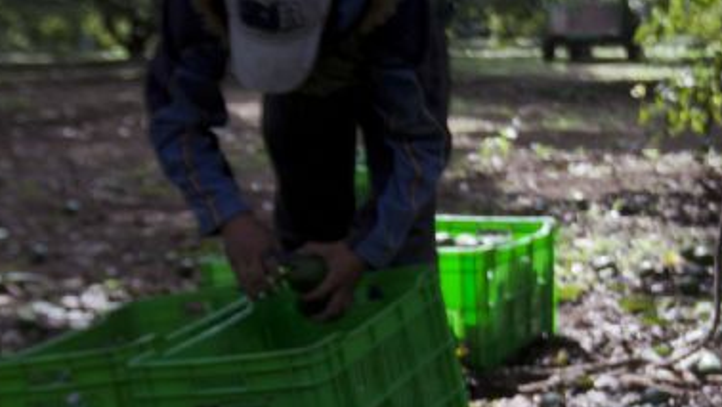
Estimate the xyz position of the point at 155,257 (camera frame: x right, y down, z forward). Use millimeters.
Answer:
(-932, 243, 5643)

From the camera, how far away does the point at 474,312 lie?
3.61m

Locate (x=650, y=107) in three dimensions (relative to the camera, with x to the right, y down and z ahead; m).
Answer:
(1.29, -0.43, 5.55)

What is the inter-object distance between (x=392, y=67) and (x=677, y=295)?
7.73 feet

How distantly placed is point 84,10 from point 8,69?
23.0 feet

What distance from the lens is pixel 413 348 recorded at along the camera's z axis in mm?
2871

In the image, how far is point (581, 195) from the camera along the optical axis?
707cm

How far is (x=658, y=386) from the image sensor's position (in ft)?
11.4

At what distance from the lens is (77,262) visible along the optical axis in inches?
215

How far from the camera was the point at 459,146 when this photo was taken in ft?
31.5

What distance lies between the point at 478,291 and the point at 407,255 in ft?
1.47

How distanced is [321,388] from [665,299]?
2553mm

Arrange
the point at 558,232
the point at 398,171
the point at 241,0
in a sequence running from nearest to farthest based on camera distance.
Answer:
the point at 241,0
the point at 398,171
the point at 558,232

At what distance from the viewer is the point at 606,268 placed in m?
5.22

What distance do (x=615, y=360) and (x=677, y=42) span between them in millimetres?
3549

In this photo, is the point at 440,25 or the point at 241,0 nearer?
the point at 241,0

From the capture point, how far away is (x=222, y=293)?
3.19 metres

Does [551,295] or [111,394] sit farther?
[551,295]

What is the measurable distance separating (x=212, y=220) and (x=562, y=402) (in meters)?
1.09

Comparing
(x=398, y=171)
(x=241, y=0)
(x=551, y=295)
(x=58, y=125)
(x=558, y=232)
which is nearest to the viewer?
(x=241, y=0)

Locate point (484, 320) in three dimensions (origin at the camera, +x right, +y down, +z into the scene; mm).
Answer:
(361, 341, 3632)

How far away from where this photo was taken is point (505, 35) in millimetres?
27474
